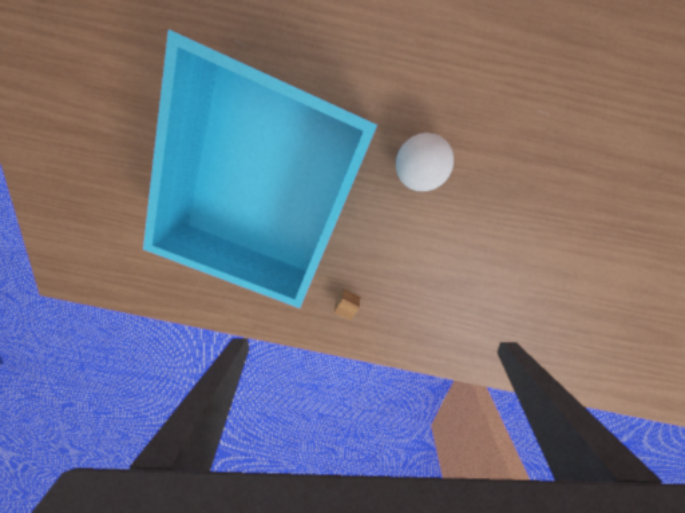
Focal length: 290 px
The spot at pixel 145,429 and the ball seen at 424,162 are 2420 mm apart.
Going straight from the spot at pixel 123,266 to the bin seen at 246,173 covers 179 mm.
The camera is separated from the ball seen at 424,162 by 202 mm.
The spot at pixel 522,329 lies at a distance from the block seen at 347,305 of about 190 mm.
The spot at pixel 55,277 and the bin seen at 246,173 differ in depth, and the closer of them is the bin seen at 246,173.
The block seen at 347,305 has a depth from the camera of 284 mm.
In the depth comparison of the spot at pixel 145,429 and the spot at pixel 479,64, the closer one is the spot at pixel 479,64.
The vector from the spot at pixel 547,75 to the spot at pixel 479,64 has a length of 51 mm.
